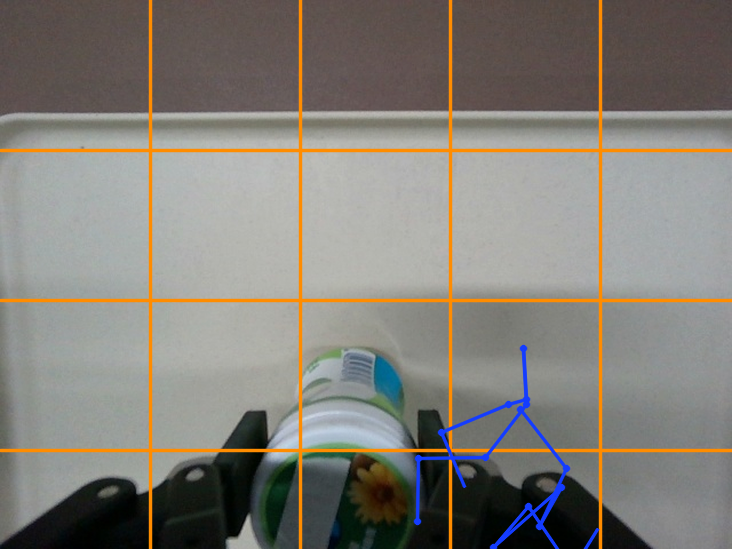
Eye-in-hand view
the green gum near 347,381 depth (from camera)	16.5 cm
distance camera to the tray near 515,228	20.6 cm
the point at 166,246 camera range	21.8 cm
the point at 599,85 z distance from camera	19.8 cm
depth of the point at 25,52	21.4 cm
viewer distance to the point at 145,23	20.9 cm
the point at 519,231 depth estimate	20.6 cm
